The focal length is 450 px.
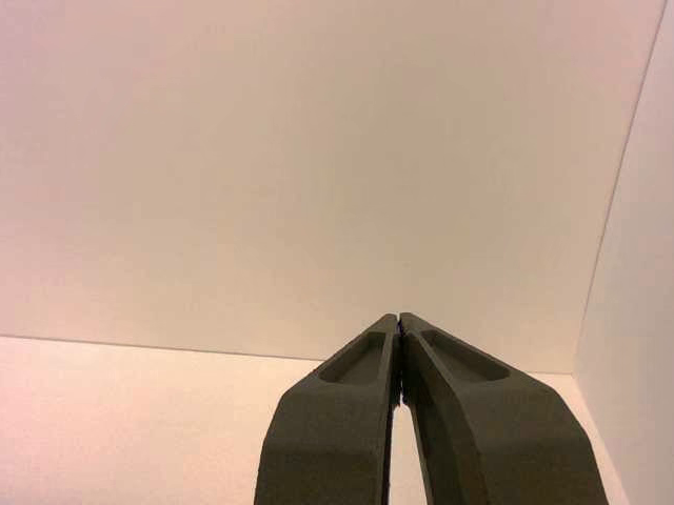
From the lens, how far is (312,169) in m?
0.589

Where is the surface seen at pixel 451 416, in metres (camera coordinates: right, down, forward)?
(0.021, 0.030, 0.081)

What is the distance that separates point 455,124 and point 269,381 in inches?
17.30

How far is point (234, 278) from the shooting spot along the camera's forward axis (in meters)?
0.666

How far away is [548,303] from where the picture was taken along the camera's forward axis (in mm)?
631

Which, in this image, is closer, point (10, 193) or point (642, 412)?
point (642, 412)

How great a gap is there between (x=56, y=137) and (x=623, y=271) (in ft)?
2.478

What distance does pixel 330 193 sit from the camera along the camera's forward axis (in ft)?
1.964

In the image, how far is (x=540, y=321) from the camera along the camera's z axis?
2.114 feet

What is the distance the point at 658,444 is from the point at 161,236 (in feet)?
2.186

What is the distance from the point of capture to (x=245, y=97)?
561mm

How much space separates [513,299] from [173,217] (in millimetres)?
497

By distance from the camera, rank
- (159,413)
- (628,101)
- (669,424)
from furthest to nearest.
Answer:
(159,413)
(628,101)
(669,424)

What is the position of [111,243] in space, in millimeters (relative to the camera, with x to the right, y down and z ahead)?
(-323, -13, 667)

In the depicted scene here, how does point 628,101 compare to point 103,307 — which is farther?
point 103,307

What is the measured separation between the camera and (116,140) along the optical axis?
0.604 m

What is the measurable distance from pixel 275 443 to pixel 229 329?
25.90 inches

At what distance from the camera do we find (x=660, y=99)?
48.0cm

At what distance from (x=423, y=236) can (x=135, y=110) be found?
0.407 meters

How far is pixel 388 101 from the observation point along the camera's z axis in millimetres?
545

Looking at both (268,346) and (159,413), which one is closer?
(159,413)

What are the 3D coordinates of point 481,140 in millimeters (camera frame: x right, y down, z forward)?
(183, -142, 552)

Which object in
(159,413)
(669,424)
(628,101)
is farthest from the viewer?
(159,413)
